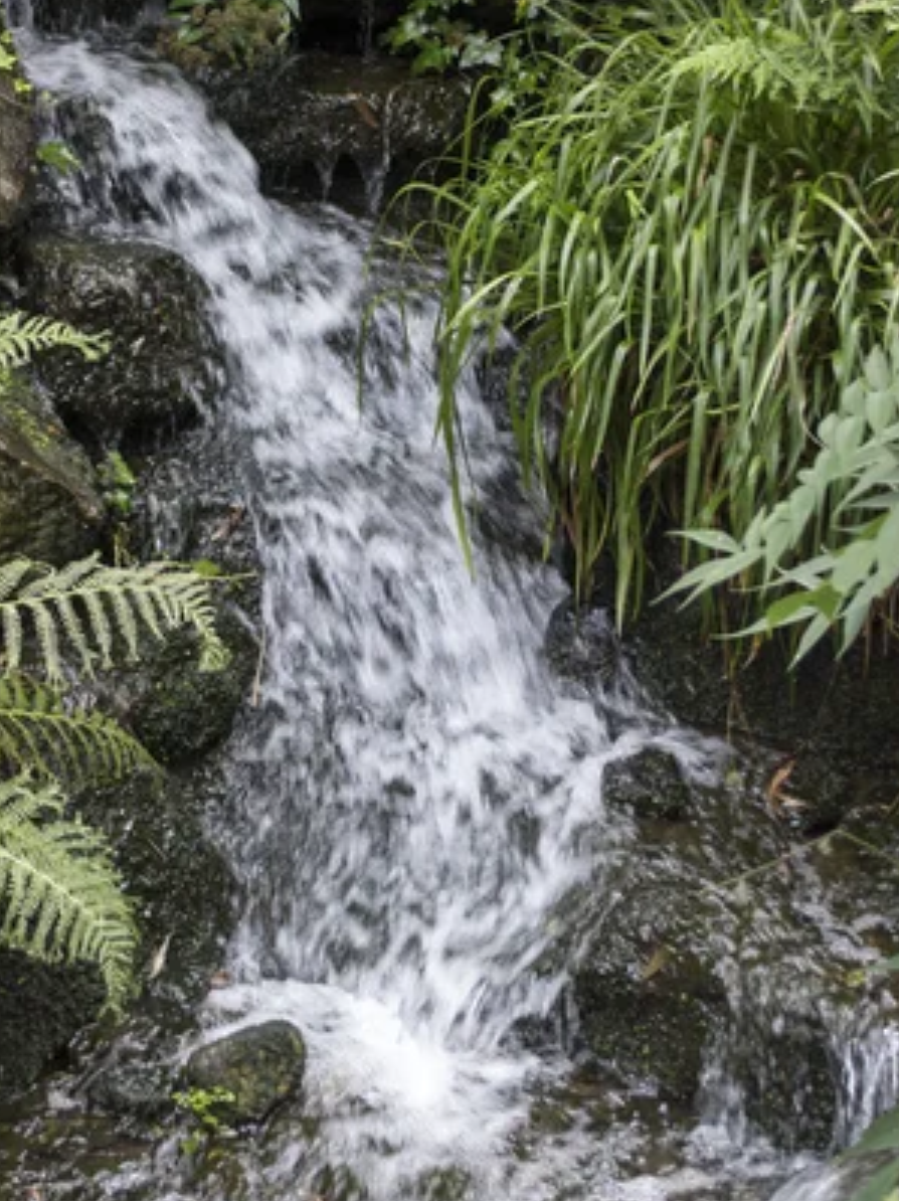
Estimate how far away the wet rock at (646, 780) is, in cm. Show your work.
Endpoints: (602, 790), (690, 790)
Physical size ~ 18.5 cm
Size in the image = 690 - 602 = 88 px
Focal length ~ 1760 px
Depth = focal length * physical size / size in the image = 1760 * 18.5 / 88 = 370.0 cm
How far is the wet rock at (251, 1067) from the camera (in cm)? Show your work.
Endpoints: (181, 1073), (305, 1073)
Physical size ~ 22.3 cm
Size in the image = 305 - 181 = 124 px
Depth = focal length * physical size / size in the image = 1760 * 22.3 / 124 = 316.5 cm
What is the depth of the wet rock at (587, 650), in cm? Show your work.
Endpoints: (587, 604), (587, 688)
Physical size ~ 19.4 cm
Size in the image = 688 - 604 = 84 px
Depth = focal length * physical size / size in the image = 1760 * 19.4 / 84 = 406.5 cm
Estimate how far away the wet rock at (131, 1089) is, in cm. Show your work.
Endpoints: (87, 1089), (174, 1089)
Physical size ~ 15.8 cm
Size in the image = 174 - 87 = 87 px
Depth = focal length * physical size / size in the image = 1760 * 15.8 / 87 = 319.6 cm
